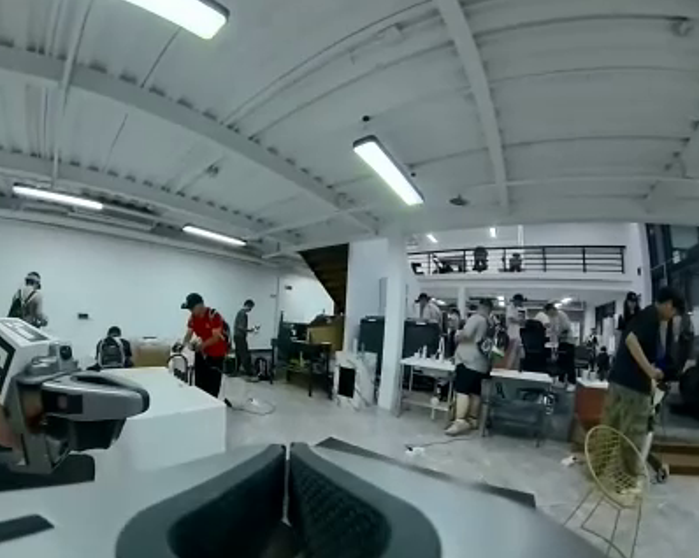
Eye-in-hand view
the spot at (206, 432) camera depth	155 cm
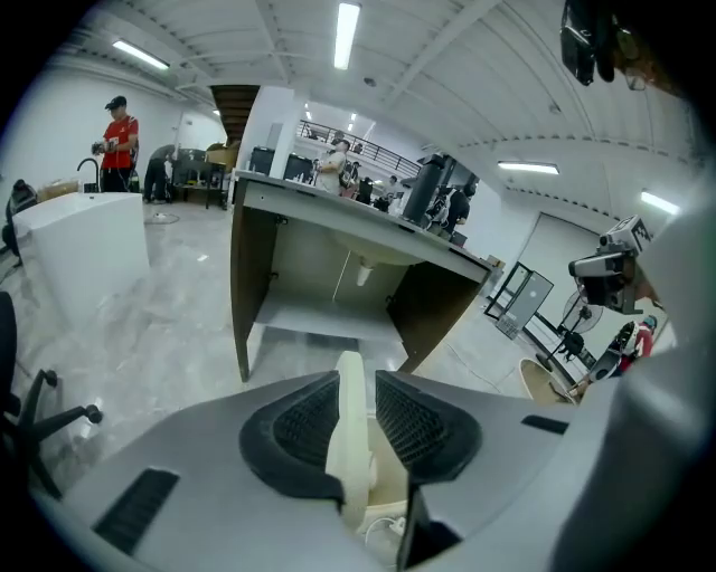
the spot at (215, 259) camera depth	124 cm
